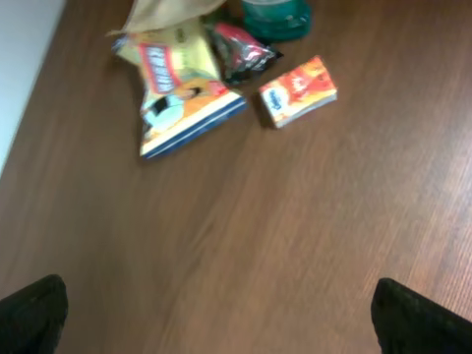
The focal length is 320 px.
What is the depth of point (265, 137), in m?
0.395
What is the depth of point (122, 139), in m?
0.478
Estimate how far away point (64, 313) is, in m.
0.096
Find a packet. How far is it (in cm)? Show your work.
Pixel: (303, 89)
Edges: (268, 107), (329, 75)
Size in the image = sqrt((329 - 268)**2 + (107 - 75)**2) = 69 px
Real size ~ 7.4 cm
Distance = focal length * real size / size in the image = 320 * 7.4 / 69 = 34.3 cm
